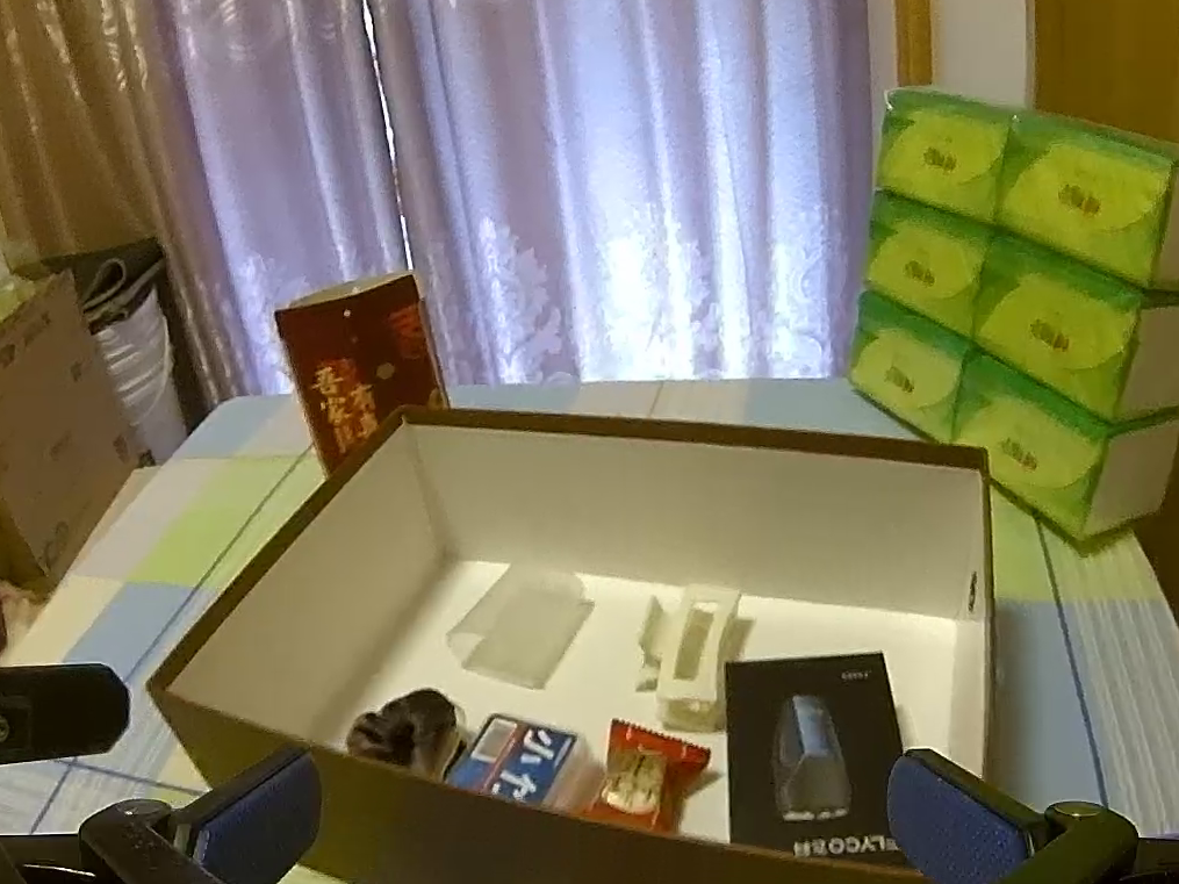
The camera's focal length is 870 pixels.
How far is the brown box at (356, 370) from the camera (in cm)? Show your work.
Real size ≈ 10.0 cm
Endpoints: (298, 389), (433, 347)
Apparent size = √((433 - 298)² + (389 - 347)²) = 141 px
Distance = focal length · real size / apparent size = 870 · 10.0 / 141 = 61.7 cm
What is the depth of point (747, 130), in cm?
131.5
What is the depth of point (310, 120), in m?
1.376
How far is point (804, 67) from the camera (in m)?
1.226
